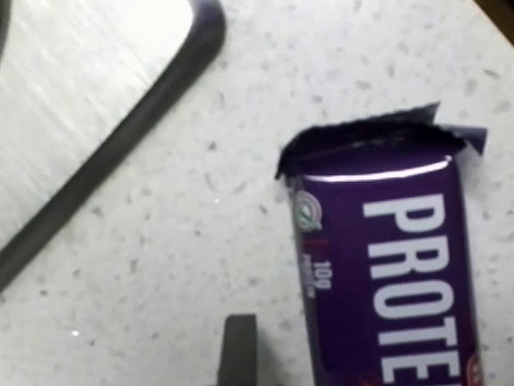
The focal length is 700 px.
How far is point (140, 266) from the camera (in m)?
0.174
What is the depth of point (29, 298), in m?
0.178
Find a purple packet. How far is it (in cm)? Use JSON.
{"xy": [368, 171], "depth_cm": 14.5}
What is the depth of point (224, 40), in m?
0.163
